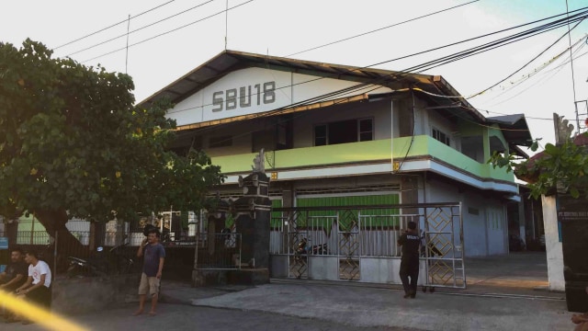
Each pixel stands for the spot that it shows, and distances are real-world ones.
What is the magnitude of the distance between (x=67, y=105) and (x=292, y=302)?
626cm

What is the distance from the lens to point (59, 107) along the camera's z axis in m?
8.87

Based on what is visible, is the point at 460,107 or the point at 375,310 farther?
the point at 460,107

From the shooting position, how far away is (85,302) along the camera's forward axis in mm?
9062

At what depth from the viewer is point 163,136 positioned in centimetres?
1085

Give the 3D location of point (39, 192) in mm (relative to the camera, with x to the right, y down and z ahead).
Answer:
(-4834, 516, 8641)

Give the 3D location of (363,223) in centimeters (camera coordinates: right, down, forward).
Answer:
(204, 171, 1334)

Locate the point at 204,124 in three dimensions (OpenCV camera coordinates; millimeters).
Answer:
(-4257, -1943, 21578)

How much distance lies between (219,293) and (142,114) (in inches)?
181

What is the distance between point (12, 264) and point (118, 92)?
157 inches

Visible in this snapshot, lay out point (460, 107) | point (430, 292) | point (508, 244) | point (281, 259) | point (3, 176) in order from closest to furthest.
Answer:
1. point (3, 176)
2. point (430, 292)
3. point (281, 259)
4. point (460, 107)
5. point (508, 244)

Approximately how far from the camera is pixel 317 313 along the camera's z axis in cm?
856

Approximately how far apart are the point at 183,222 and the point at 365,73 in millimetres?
9120

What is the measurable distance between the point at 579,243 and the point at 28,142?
1030cm

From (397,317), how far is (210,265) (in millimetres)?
5941

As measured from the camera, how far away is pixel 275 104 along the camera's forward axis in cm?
2080

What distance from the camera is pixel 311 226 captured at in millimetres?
13789

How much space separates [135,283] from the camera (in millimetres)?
10062

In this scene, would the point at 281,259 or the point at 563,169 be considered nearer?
the point at 563,169

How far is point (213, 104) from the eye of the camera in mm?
22922

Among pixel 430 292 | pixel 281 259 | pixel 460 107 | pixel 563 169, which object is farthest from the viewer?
pixel 460 107

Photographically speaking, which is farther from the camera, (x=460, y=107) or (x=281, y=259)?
(x=460, y=107)

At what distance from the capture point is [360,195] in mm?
19109
